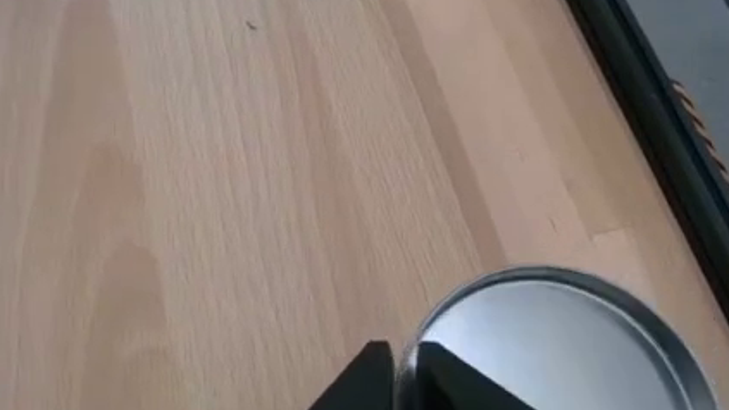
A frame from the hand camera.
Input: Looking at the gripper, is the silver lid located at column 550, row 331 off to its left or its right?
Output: Right
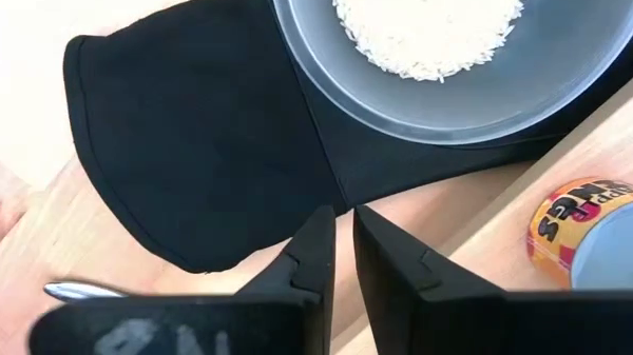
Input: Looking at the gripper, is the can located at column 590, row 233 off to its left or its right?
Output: Right
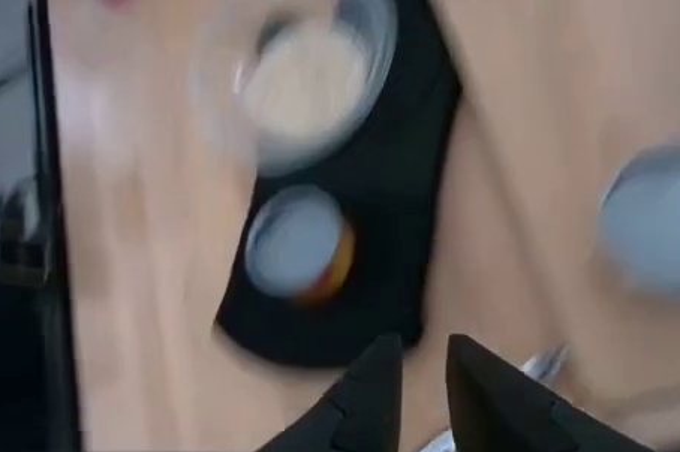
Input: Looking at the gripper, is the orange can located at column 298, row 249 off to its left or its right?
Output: Left
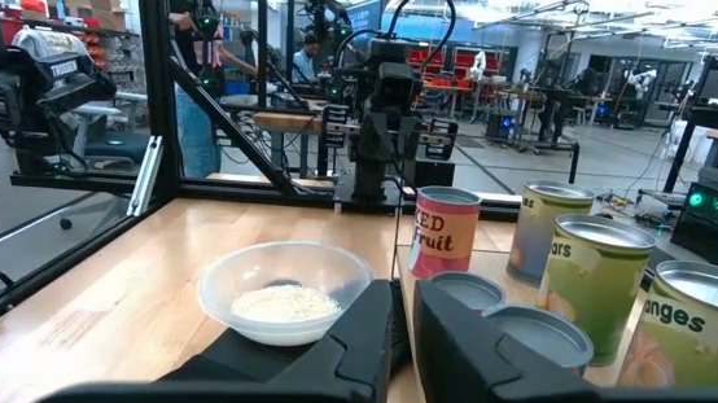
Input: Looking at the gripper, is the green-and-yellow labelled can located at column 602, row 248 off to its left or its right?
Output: Right
